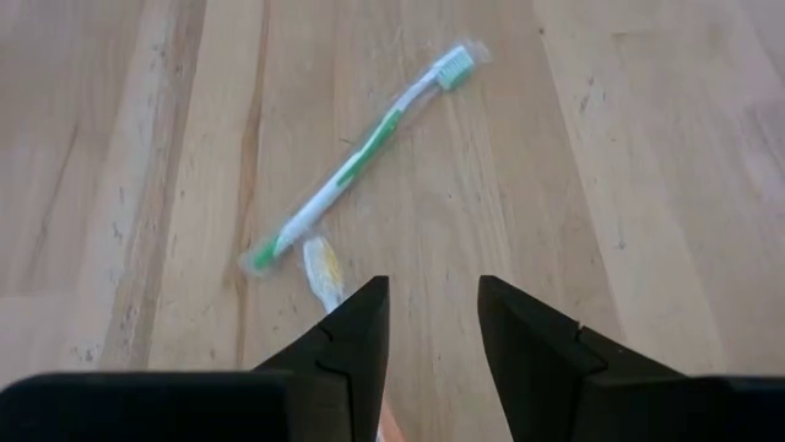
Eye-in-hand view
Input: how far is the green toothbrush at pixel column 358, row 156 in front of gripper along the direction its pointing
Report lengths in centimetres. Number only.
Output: 13.1
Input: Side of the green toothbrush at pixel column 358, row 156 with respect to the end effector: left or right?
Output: left
